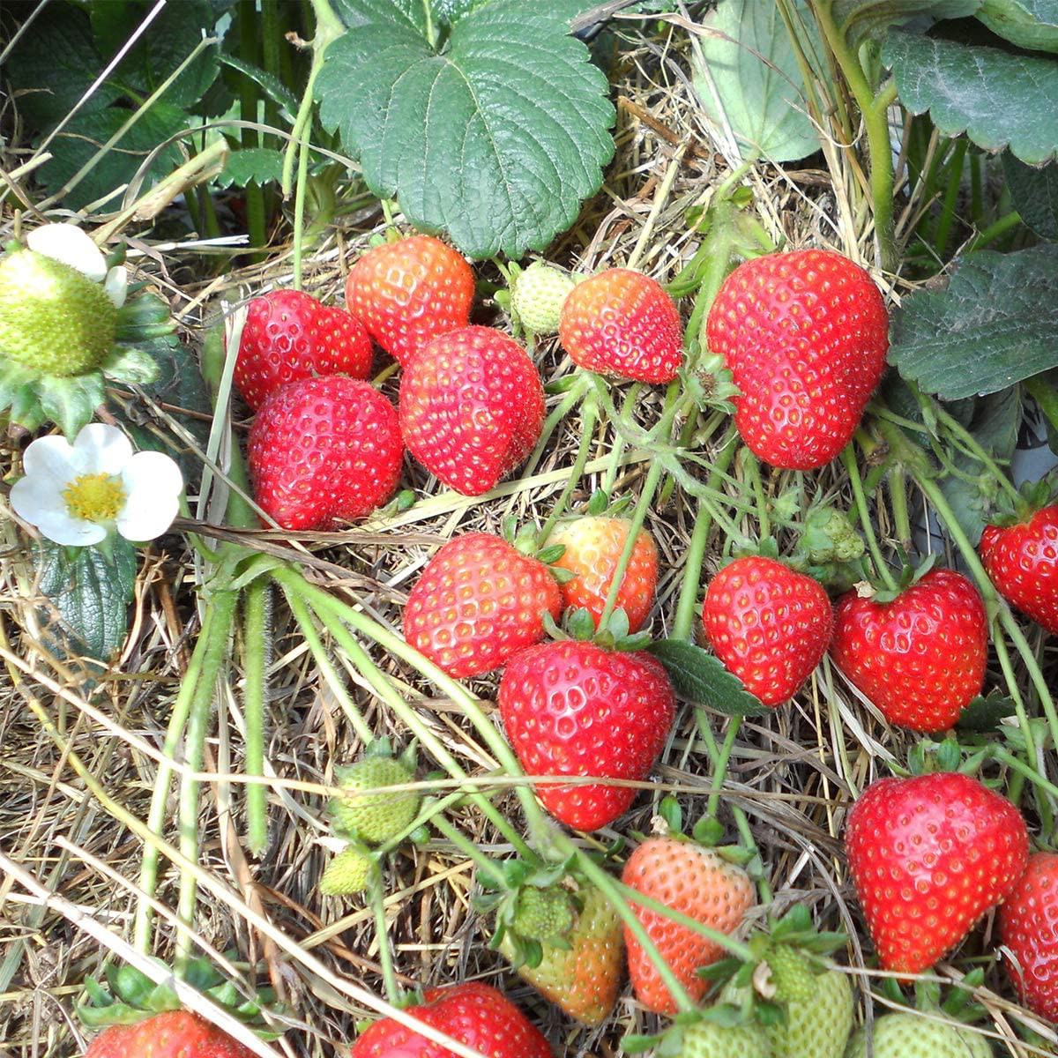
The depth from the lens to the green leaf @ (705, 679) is 28.9 cm.
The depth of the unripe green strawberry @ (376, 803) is 27.7 cm.
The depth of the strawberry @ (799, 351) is 30.1 cm.
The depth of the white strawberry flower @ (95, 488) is 28.6 cm.
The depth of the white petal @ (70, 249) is 28.0 cm.
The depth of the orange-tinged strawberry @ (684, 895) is 26.9 cm.
